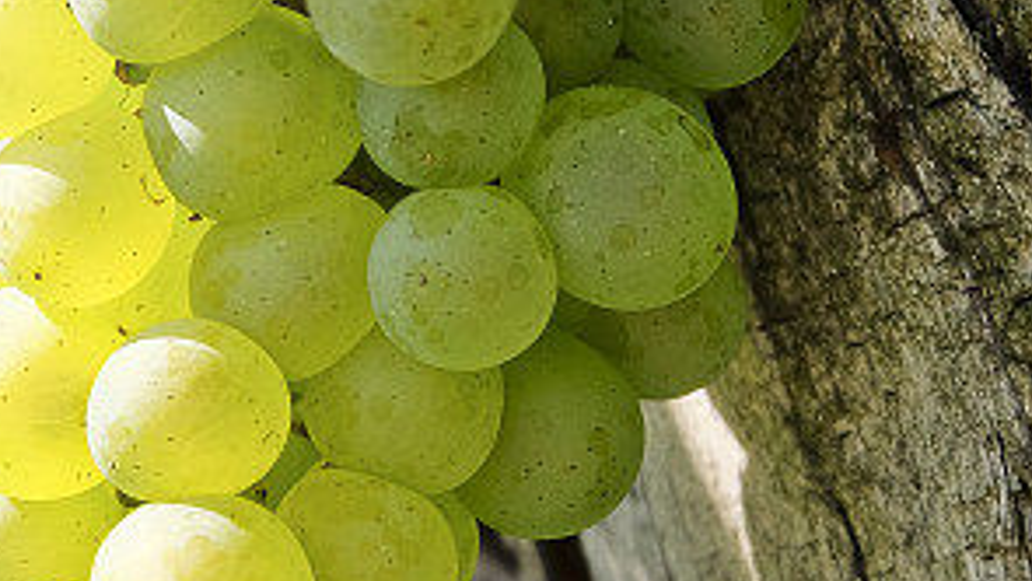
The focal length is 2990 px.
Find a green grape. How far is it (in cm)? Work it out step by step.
Position in the image: (627, 197)
Edge pixels: (557, 96), (690, 292)
Size in the image = √((690 - 557)² + (292 - 96)²) = 237 px
Real size ≈ 1.9 cm
Distance from the camera = focal length × real size / size in the image = 2990 × 1.9 / 237 = 24.0 cm
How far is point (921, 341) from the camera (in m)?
0.267
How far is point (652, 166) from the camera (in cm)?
24.3
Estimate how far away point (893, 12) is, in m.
0.264
